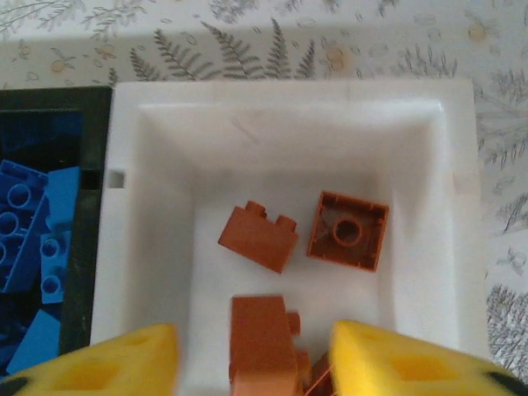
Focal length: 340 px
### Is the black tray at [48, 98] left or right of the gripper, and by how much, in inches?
Estimate: 3.0 inches left.

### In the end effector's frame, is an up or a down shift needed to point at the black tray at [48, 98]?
It's up.

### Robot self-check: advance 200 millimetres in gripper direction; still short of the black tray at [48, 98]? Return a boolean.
False

